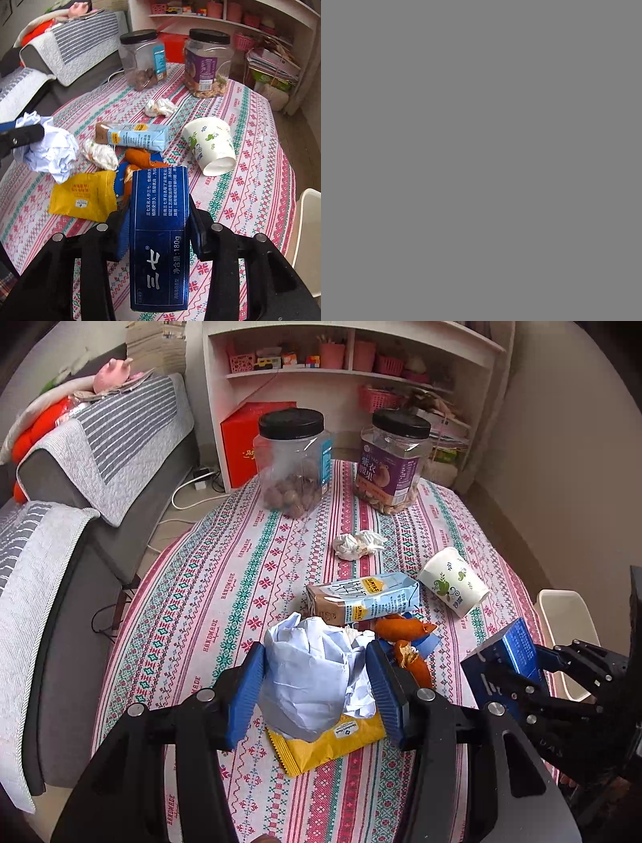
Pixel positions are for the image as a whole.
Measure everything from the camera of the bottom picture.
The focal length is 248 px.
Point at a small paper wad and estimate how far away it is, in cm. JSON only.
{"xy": [359, 544], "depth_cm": 31.6}
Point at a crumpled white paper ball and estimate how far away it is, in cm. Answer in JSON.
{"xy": [309, 682], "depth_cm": 10.3}
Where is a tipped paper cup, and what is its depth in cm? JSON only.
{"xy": [454, 582], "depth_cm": 26.7}
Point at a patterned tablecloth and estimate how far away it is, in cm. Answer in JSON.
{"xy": [208, 586], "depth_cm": 30.9}
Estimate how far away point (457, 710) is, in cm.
6.7
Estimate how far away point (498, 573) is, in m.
0.336
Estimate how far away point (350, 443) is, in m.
1.118
